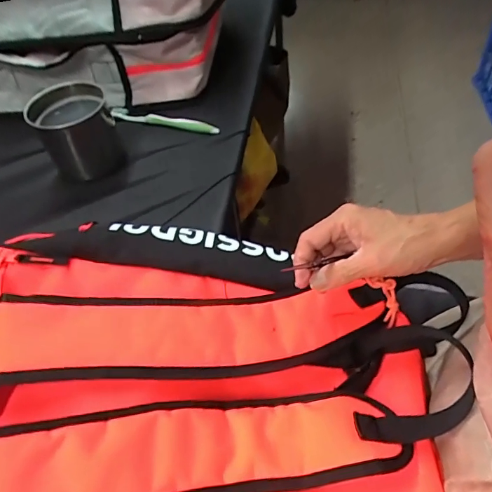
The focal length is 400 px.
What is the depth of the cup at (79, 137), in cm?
55.8
